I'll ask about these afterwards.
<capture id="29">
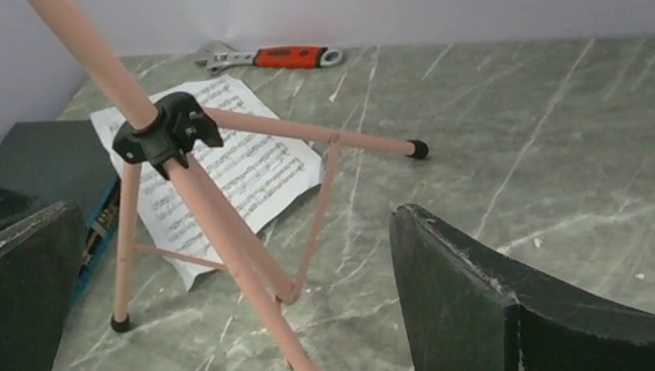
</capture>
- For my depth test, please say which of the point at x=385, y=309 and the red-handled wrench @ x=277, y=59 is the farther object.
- the red-handled wrench @ x=277, y=59
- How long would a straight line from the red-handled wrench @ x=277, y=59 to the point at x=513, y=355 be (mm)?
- about 742 mm
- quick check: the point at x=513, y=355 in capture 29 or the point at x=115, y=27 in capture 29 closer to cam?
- the point at x=513, y=355 in capture 29
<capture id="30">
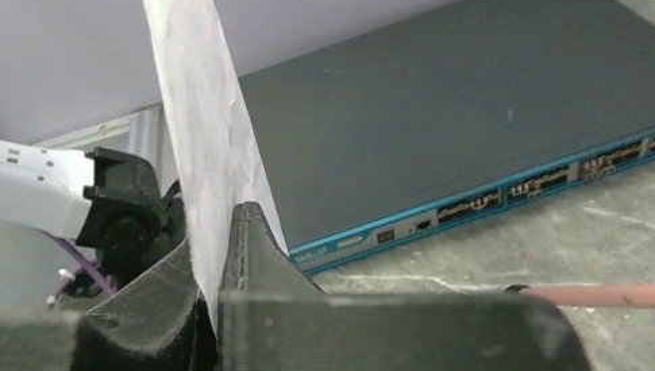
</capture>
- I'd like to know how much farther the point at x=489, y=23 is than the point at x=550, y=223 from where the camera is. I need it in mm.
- about 144 mm
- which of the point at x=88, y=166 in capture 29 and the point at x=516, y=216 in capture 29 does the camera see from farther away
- the point at x=88, y=166 in capture 29
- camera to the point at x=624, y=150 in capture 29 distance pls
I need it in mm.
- about 552 mm
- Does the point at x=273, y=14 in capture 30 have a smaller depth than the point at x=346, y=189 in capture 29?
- no
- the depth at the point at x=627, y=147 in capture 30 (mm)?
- about 552 mm
